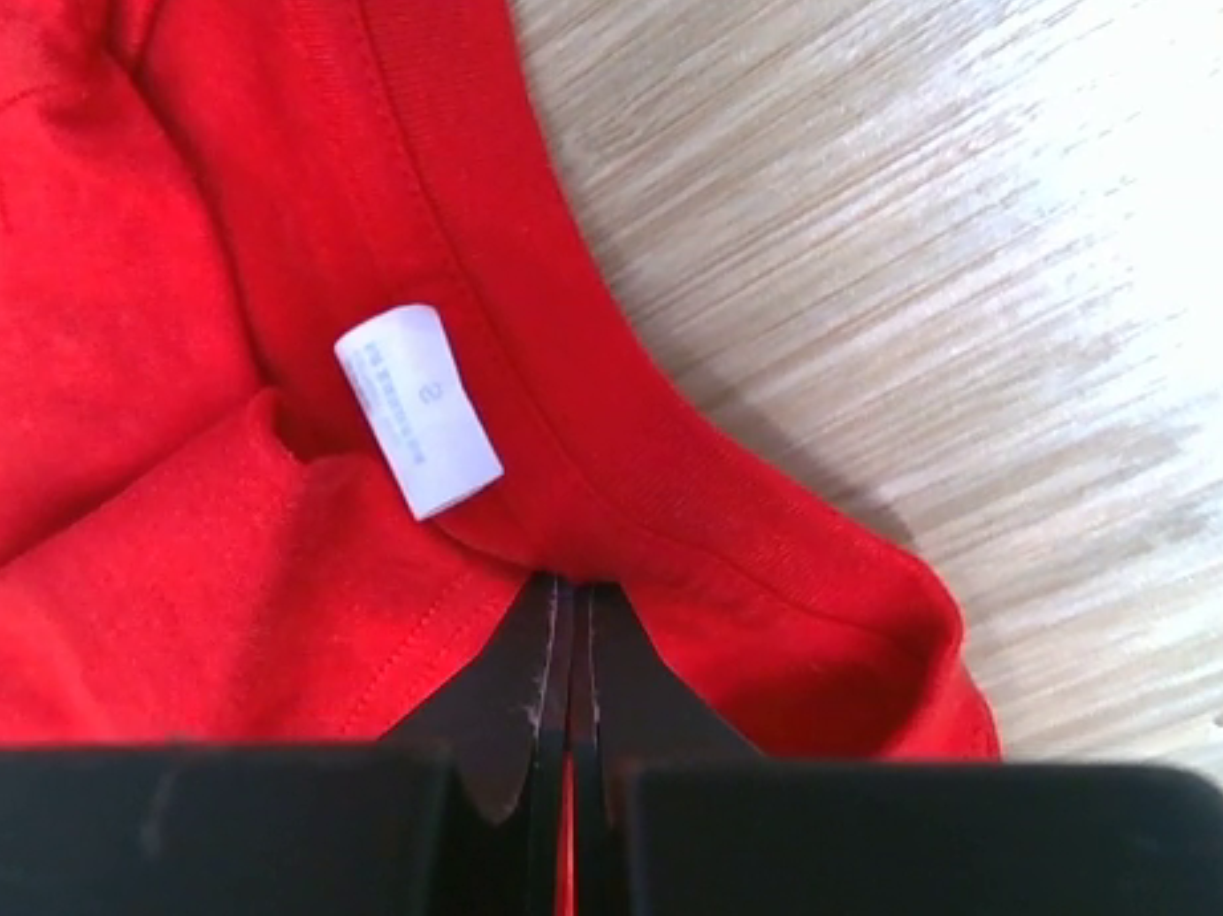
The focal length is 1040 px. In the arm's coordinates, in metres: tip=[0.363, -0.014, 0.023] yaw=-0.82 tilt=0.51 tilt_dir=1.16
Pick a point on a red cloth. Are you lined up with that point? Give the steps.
Red cloth: at (115, 118)
Going straight down, the gripper lands at: (587, 570)
Error right in the image: about -0.063 m
Error up in the image: about 0.064 m
Image right, in the arm's axes = (cos(yaw), sin(yaw)) = (cos(-0.82), sin(-0.82)) = (0.682, -0.731)
Image up, in the arm's axes = (-sin(yaw), cos(yaw)) = (0.731, 0.682)
Move = error right * image right + error up * image up = -0.063 * (0.682, -0.731) + 0.064 * (0.731, 0.682) = (0.004, 0.090) m
Target = tip + move = (0.363, -0.014) + (0.004, 0.090) = (0.367, 0.076) m
Length of the move = sqrt(0.004^2 + 0.090^2) = 0.090 m
Lined up (within 0.02 m)? 0.090 >= 0.02, so no
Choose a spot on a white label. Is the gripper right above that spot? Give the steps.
White label: at (396, 357)
Going straight down, the gripper lands at: (587, 570)
Error right in the image: about -0.025 m
Error up in the image: about 0.034 m
Image right, in the arm's axes = (cos(yaw), sin(yaw)) = (cos(-0.82), sin(-0.82)) = (0.682, -0.731)
Image up, in the arm's axes = (-sin(yaw), cos(yaw)) = (0.731, 0.682)
Move = error right * image right + error up * image up = -0.025 * (0.682, -0.731) + 0.034 * (0.731, 0.682) = (0.008, 0.041) m
Target = tip + move = (0.363, -0.014) + (0.008, 0.041) = (0.371, 0.027) m
Length of the move = sqrt(0.008^2 + 0.041^2) = 0.042 m
Lined up (within 0.02 m)? 0.042 >= 0.02, so no
